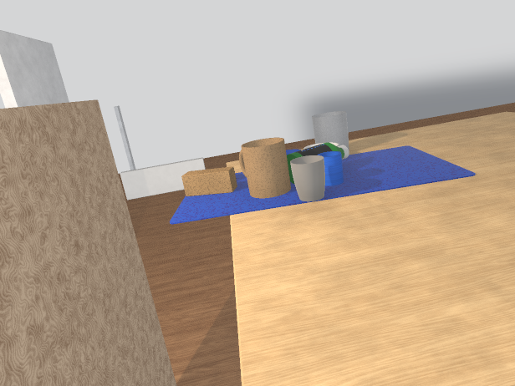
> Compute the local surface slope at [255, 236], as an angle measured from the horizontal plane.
0°.
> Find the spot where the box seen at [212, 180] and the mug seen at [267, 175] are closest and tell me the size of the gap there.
0.017 m.
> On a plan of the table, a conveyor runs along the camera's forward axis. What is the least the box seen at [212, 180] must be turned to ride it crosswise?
13°.
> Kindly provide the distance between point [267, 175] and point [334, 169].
0.127 m.
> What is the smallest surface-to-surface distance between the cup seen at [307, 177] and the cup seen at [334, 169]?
0.030 m.
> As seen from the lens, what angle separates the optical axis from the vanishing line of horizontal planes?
18°.
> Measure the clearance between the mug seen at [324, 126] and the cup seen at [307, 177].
0.254 m.
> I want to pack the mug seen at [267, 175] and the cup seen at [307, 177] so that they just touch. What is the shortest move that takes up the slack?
0.032 m.
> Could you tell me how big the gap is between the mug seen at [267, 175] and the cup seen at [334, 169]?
0.058 m.
